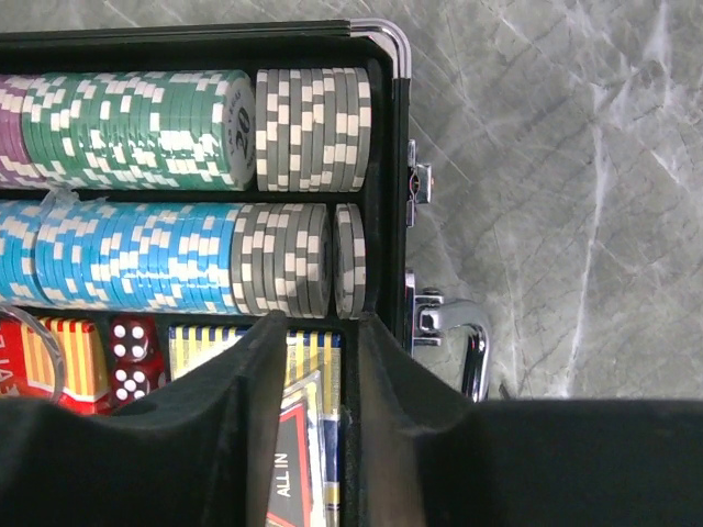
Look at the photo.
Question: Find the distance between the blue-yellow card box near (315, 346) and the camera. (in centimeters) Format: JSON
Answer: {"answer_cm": 17.2}

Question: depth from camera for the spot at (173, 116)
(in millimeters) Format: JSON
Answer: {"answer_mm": 144}

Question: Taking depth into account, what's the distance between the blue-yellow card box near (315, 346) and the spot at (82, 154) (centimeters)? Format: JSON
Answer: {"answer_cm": 10.1}

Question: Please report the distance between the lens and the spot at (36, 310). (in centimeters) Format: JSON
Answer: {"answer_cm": 18.4}

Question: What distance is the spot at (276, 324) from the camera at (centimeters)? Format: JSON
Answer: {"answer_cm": 13.1}

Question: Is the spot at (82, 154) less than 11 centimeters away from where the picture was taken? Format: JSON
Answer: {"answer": false}

